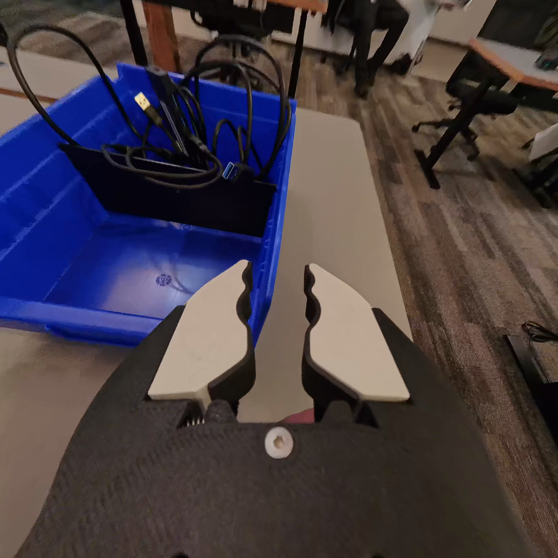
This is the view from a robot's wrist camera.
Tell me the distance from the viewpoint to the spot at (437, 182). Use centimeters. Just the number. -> 190.5
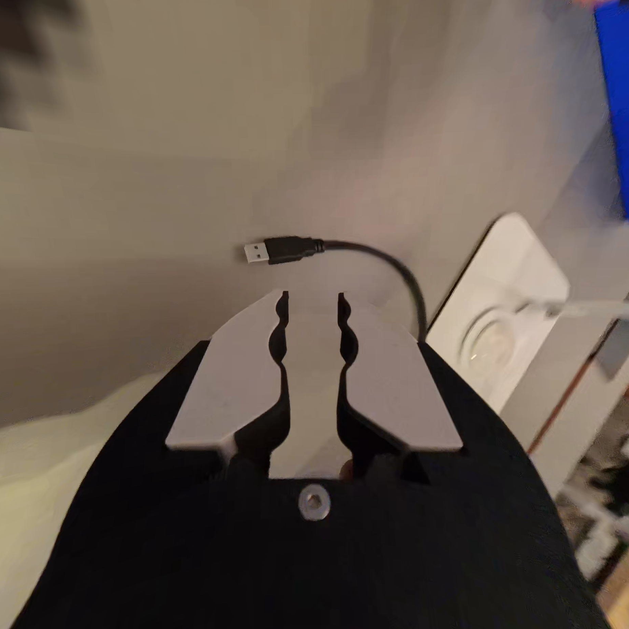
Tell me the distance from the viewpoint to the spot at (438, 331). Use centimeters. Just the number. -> 25.2
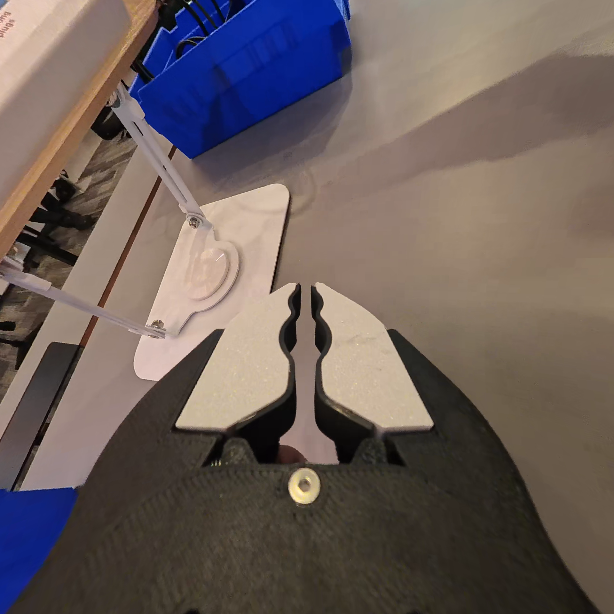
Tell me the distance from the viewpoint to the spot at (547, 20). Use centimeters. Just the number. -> 21.5
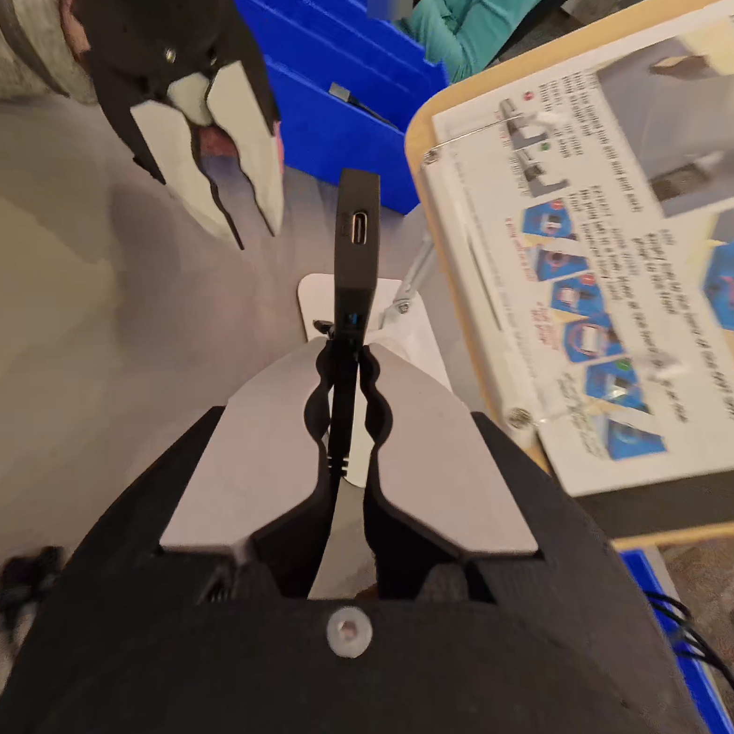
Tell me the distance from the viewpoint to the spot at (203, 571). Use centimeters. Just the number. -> 5.9
